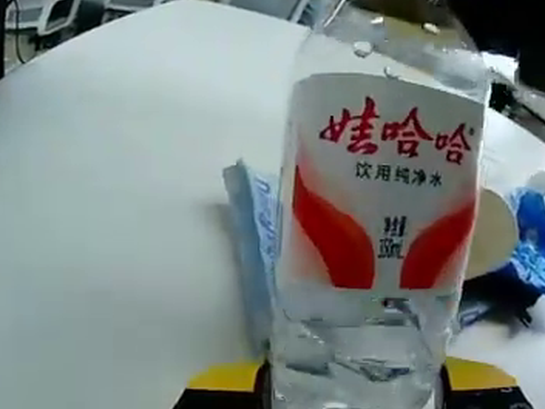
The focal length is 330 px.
which nearer the point at <341, 389> or the point at <541, 175> - The point at <341, 389>
lens-to-point at <111, 340> distance - 11.6 centimetres
the point at <494, 102> z-depth - 211.3 centimetres
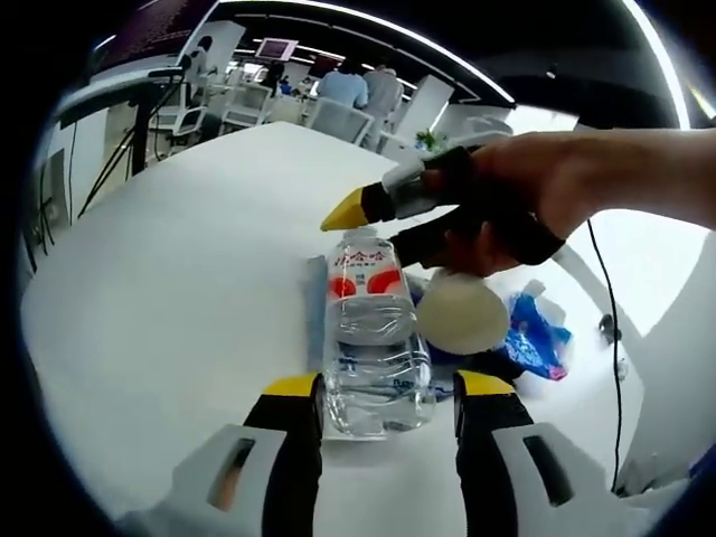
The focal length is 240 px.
which nearer the point at <451, 85> or the point at <477, 429> - The point at <477, 429>
lens-to-point at <243, 189> distance - 25.6 centimetres
the point at <245, 397> z-depth - 10.3 centimetres
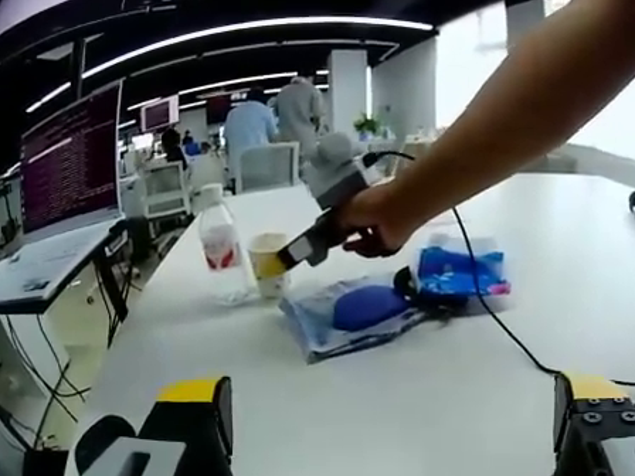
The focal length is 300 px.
which nearer the point at <373, 36> or the point at <332, 366> - The point at <332, 366>
lens-to-point at <537, 74> distance - 14.9 centimetres
the point at <162, 61> z-depth - 430.4 centimetres
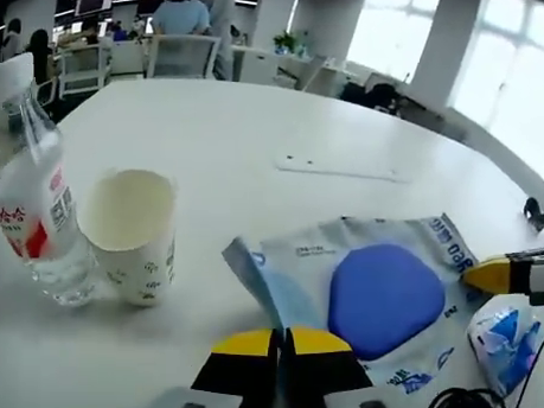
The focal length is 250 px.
which nearer the point at <468, 87> or the point at <213, 134> - The point at <213, 134>
lens-to-point at <266, 76> distance - 276.2 centimetres
the point at <200, 166> z-depth - 33.1 centimetres
